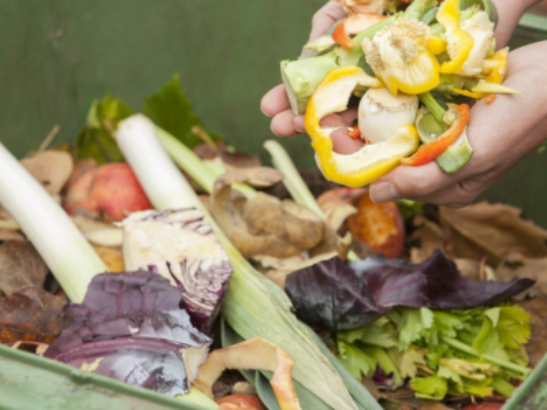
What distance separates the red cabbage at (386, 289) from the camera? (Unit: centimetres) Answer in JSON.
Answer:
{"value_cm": 88.1}
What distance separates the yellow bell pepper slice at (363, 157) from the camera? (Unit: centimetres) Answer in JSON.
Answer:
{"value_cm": 76.0}
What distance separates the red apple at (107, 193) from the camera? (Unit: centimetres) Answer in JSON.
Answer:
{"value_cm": 98.0}
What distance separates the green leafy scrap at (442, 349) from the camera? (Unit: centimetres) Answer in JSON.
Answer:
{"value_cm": 86.6}
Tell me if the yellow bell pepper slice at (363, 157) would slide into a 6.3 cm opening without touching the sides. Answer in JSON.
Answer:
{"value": false}
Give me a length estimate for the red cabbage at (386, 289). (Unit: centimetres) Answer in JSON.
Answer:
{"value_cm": 19.6}
